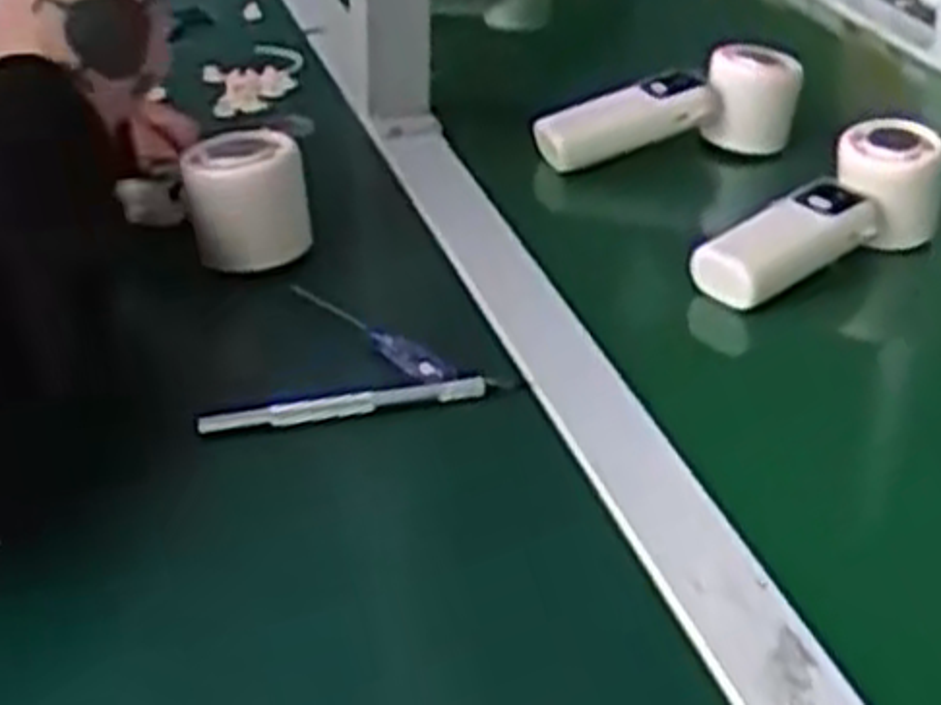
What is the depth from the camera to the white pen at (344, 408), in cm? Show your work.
Opposite edges: (195, 427), (493, 383)
Real size across the line of sight ≈ 12.4 cm
Size in pixels = √((493 − 195)² + (427 − 383)²) = 301 px
Focal length ≈ 1410 px
Depth = focal length × real size / size in pixels = 1410 × 12.4 / 301 = 58.1 cm
